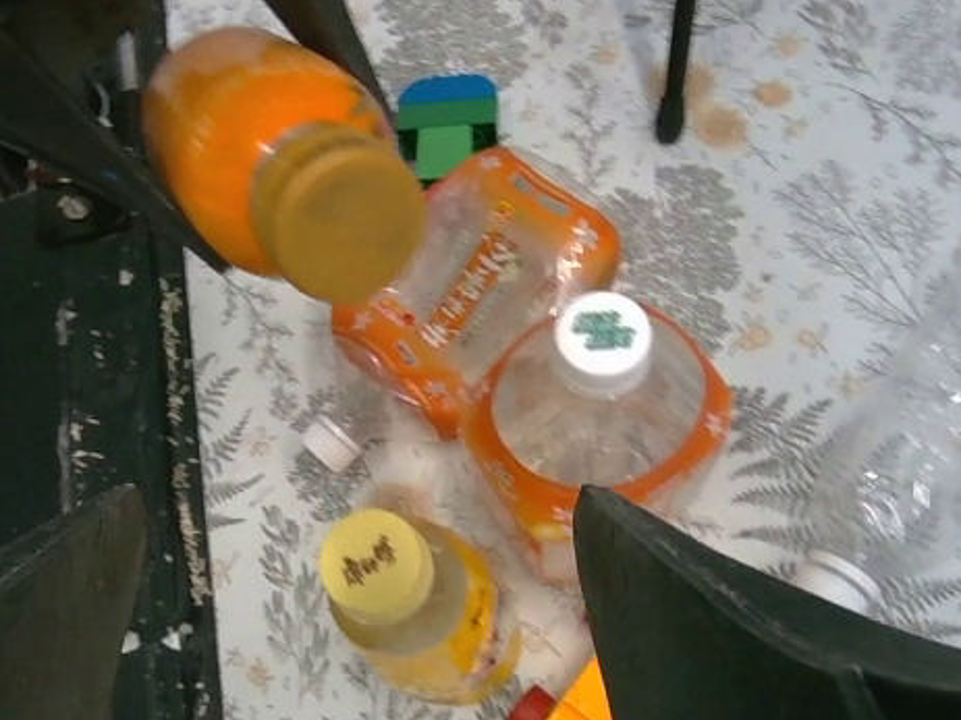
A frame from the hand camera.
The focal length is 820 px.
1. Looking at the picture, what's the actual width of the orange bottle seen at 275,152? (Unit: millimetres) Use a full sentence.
The width across the orange bottle seen at 275,152 works out to 58 mm.
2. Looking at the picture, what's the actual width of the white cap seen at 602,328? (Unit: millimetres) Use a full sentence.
The width across the white cap seen at 602,328 works out to 29 mm.
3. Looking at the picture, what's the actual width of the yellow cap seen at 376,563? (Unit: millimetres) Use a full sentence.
The width across the yellow cap seen at 376,563 works out to 32 mm.
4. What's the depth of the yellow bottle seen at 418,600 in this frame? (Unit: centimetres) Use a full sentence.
The yellow bottle seen at 418,600 sits 22.4 cm from the camera.
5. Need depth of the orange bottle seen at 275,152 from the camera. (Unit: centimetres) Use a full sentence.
From where the picture was taken, the orange bottle seen at 275,152 is about 20.0 cm away.
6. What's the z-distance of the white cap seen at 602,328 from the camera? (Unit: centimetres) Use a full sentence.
Along the camera's viewing axis, the white cap seen at 602,328 is 25.1 cm out.
